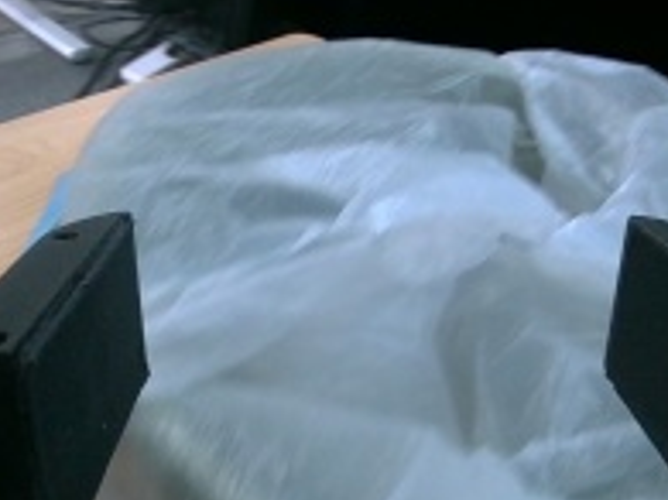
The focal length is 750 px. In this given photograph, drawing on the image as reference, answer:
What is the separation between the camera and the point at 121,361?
100 millimetres

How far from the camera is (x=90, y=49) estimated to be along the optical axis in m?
1.89

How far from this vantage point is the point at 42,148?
514 millimetres

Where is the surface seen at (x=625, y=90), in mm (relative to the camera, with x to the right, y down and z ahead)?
(100, -55, 258)

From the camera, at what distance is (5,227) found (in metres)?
0.45

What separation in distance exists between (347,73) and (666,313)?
0.16m

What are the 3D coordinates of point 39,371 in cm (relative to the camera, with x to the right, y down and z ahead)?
(-3.0, 1.2, 7.5)

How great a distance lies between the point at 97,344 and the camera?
0.300 ft

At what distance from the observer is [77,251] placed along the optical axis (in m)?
0.09

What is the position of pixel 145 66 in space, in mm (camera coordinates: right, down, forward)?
(-469, -455, 1877)

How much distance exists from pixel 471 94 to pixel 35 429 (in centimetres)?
20.8

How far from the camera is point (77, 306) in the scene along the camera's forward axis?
85mm

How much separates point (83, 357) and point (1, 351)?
16 mm

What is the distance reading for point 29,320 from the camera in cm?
7.7

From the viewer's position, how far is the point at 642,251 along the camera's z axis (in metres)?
0.10
